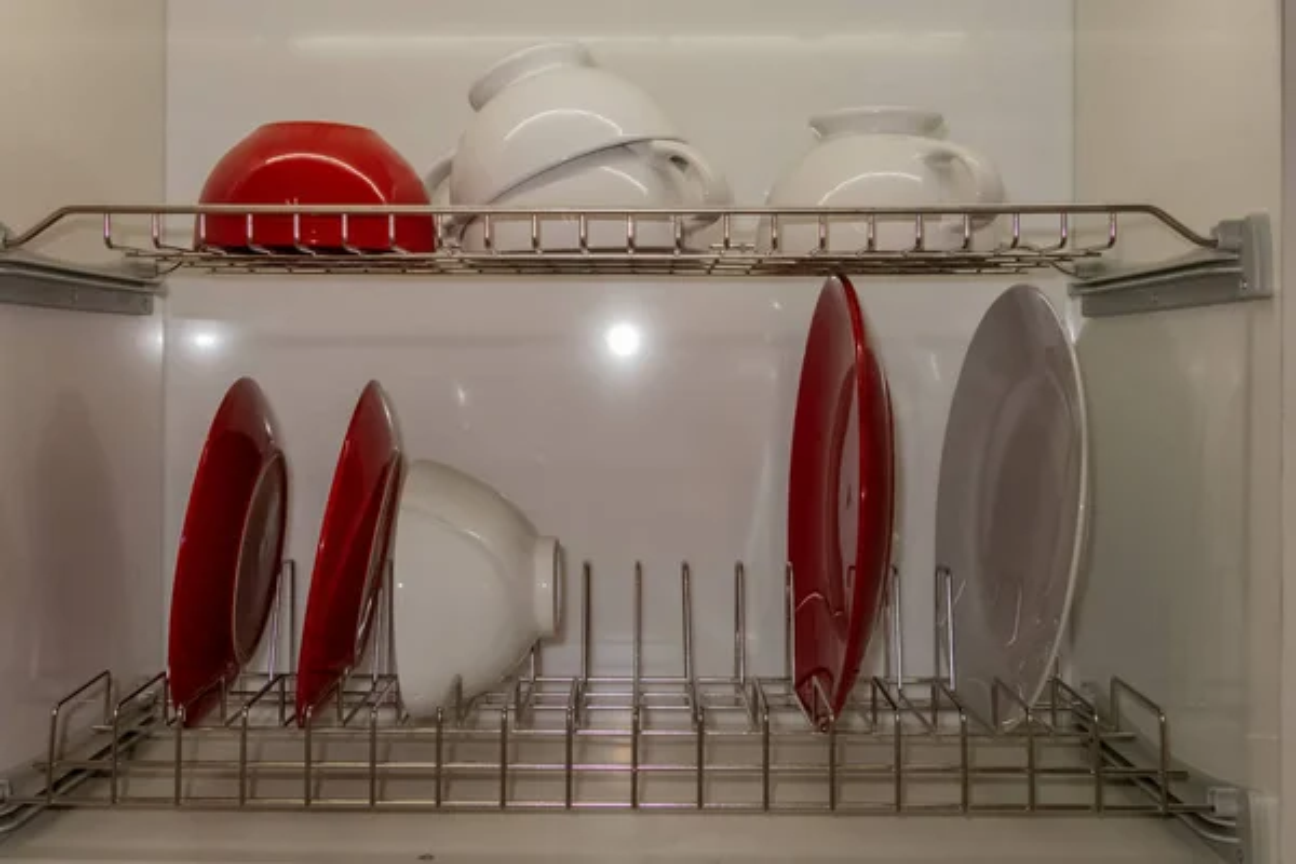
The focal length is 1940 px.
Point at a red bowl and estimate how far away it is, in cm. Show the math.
Location: (309, 184)
Endpoints: (204, 186), (426, 195)
Span in pixels = √((426 − 204)² + (195 − 186)²) = 222 px
Real span ≈ 12.7 cm
Depth = focal length × real span ÷ span in pixels = 1940 × 12.7 ÷ 222 = 111.0 cm
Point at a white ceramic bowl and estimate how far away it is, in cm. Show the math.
Location: (608, 191)
Endpoints: (463, 232), (722, 176)
Span in pixels = √((722 − 463)² + (232 − 176)²) = 265 px
Real span ≈ 15.0 cm
Depth = focal length × real span ÷ span in pixels = 1940 × 15.0 ÷ 265 = 109.8 cm
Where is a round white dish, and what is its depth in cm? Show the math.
Location: (1014, 502)
Endpoints: (1001, 722), (1027, 286)
Span in pixels = √((1027 − 1001)² + (722 − 286)²) = 437 px
Real span ≈ 26.6 cm
Depth = focal length × real span ÷ span in pixels = 1940 × 26.6 ÷ 437 = 118.1 cm
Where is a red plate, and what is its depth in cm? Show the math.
Location: (837, 502)
Endpoints: (824, 722), (845, 281)
Span in pixels = √((845 − 824)² + (722 − 281)²) = 441 px
Real span ≈ 27.2 cm
Depth = focal length × real span ÷ span in pixels = 1940 × 27.2 ÷ 441 = 119.7 cm
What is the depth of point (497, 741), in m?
1.233
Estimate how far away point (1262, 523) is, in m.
1.027
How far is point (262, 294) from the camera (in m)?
1.308
